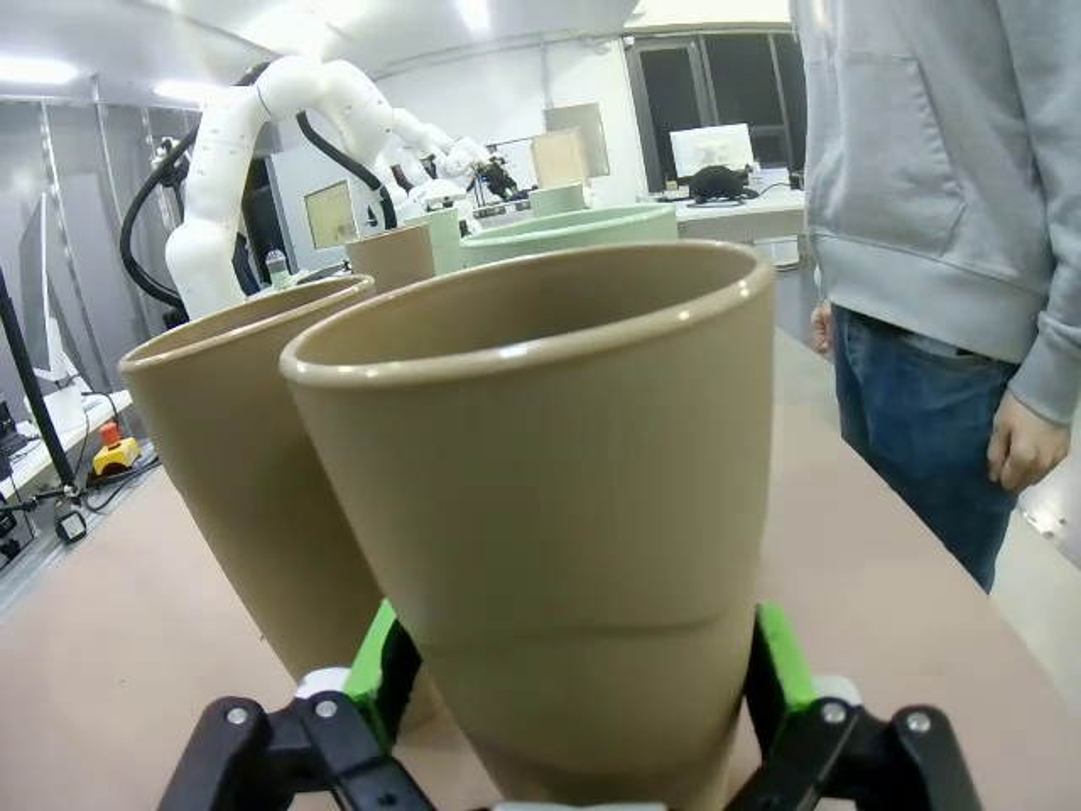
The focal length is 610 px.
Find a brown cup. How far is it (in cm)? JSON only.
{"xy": [396, 257], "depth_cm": 55.9}
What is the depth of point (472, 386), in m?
0.06
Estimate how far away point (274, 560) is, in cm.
17.1
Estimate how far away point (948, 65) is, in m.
0.38
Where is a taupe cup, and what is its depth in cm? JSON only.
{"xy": [537, 429], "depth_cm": 6.3}
